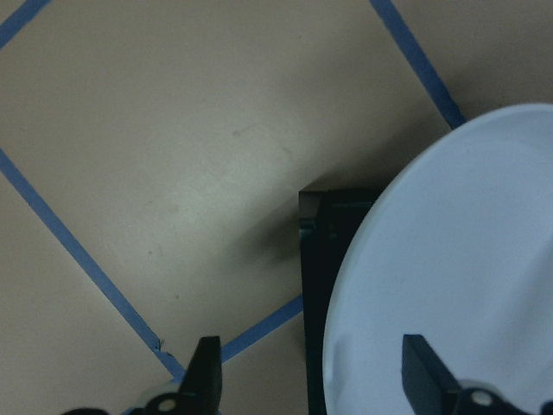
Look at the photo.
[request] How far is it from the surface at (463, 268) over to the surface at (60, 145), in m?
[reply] 0.24
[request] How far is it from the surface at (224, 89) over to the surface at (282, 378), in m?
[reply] 0.19
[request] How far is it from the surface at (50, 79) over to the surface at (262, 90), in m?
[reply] 0.12
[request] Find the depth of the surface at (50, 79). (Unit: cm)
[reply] 23
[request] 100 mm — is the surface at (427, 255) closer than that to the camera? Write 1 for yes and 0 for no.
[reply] 0
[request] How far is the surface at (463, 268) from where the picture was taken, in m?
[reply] 0.21
